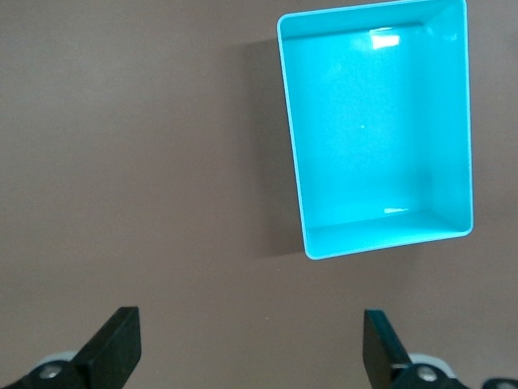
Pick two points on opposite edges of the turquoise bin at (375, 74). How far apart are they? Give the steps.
Physical size ≈ 25.2 cm
Edges: (291, 137), (469, 116)
Size in the image = √((469 - 291)² + (137 - 116)²) = 179 px
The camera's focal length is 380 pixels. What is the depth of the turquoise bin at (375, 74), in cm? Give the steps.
Depth = focal length × physical size / size in the image = 380 × 25.2 / 179 = 53.5 cm
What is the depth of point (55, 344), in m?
0.626
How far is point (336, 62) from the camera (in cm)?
57.7
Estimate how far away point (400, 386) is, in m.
0.100
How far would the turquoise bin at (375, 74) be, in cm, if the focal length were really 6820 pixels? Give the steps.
Depth = focal length × physical size / size in the image = 6820 × 25.2 / 179 = 960.1 cm
